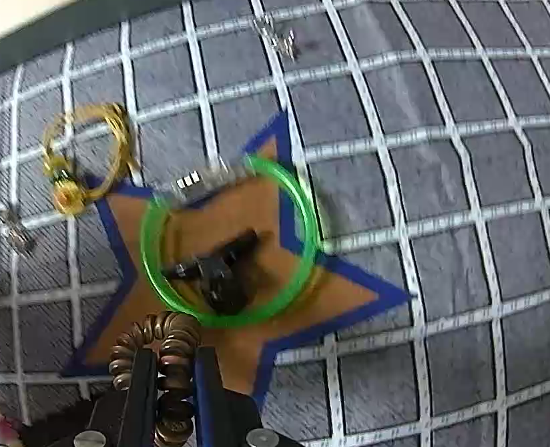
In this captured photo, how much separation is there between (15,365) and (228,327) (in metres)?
0.120

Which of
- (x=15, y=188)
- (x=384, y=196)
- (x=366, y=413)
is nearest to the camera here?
(x=366, y=413)

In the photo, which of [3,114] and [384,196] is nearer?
[384,196]

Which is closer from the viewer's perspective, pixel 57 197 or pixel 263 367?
pixel 263 367

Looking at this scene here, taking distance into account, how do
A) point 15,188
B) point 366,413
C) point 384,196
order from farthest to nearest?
1. point 15,188
2. point 384,196
3. point 366,413

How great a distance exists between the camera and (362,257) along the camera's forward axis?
0.570 ft

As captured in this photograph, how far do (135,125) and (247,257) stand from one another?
90mm

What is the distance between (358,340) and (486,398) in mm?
69

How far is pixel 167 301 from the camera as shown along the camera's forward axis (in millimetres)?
167

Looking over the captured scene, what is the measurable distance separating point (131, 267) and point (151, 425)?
11.8 cm

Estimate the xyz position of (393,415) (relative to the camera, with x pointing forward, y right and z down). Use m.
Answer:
(0.157, 0.055, 0.078)

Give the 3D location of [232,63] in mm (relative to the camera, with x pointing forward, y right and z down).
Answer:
(201, -18, -83)

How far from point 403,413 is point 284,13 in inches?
8.03

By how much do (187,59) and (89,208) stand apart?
95 mm

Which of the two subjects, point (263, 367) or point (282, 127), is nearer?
point (263, 367)

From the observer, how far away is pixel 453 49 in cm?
19.3

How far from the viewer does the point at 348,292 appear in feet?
0.560

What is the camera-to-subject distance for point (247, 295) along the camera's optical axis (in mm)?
174

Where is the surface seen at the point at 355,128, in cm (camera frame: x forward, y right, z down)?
(18.7, 3.9, -4.4)

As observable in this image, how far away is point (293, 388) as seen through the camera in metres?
0.164

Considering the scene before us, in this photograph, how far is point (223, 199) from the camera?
185mm

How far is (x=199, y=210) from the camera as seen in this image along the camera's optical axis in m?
0.185

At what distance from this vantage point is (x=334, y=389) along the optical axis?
0.162m
